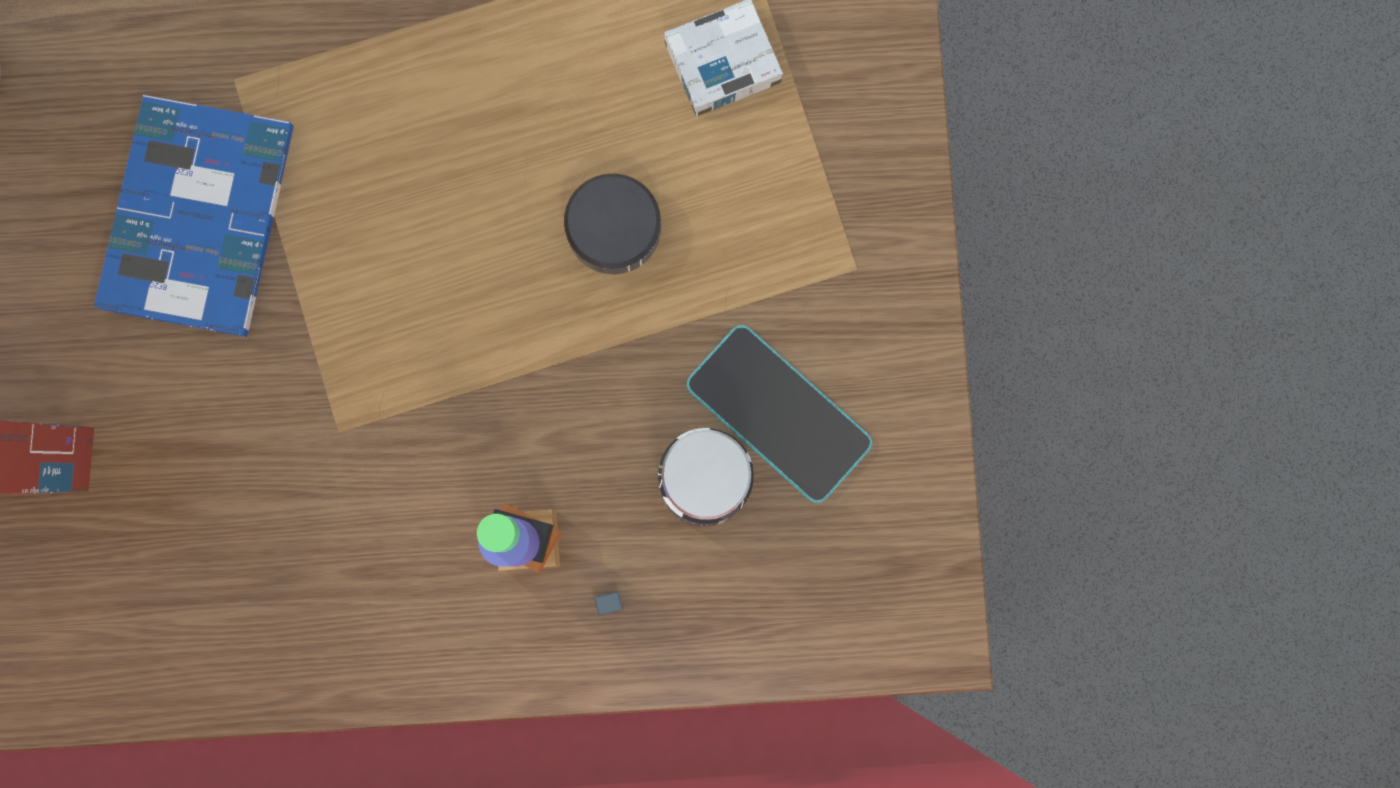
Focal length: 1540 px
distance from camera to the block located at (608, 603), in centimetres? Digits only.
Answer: 133
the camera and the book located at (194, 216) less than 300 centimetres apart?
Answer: Yes.
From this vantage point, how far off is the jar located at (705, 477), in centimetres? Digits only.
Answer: 124
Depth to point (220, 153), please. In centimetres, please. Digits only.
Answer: 137
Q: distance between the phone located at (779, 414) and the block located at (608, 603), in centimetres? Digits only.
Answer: 22
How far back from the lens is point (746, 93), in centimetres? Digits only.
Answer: 139
